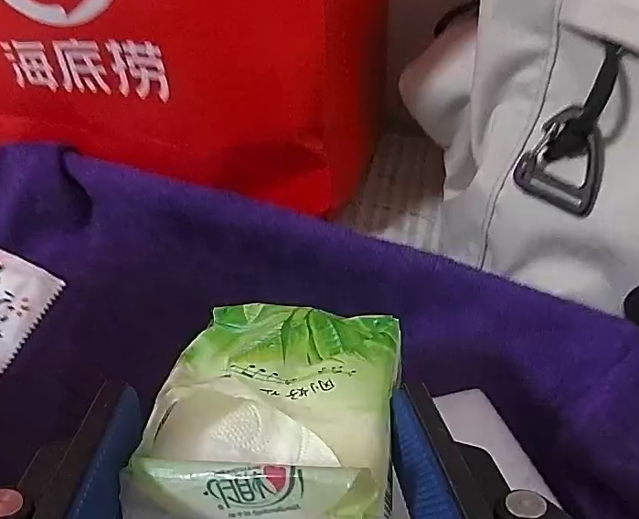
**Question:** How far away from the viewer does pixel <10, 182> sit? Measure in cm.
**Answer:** 26 cm

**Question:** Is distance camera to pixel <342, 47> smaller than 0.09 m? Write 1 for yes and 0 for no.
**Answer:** 0

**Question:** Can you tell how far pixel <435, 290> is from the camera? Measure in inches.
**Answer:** 9 in

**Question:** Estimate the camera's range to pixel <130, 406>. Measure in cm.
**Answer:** 11 cm

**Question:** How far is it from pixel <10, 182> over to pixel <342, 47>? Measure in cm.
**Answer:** 18 cm

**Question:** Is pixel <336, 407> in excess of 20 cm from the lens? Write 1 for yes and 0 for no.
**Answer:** 0

